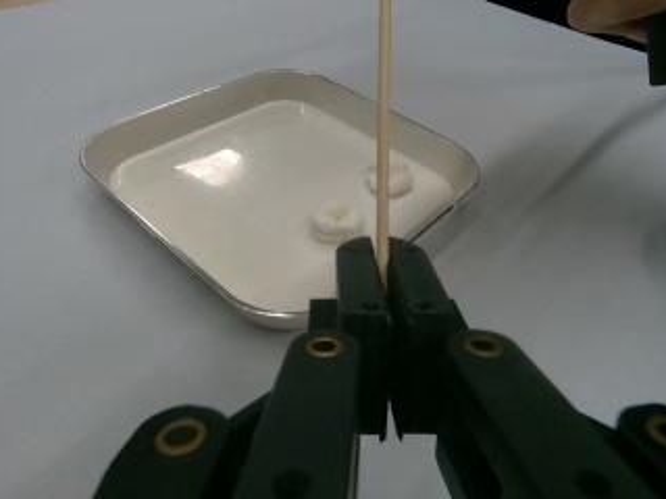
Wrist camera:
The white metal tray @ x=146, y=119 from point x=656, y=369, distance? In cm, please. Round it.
25
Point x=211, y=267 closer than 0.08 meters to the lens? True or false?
false
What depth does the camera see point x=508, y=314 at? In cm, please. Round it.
19
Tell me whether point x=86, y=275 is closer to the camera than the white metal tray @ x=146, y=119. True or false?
true
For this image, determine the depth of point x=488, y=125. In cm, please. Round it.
30
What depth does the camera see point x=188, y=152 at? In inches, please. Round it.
9
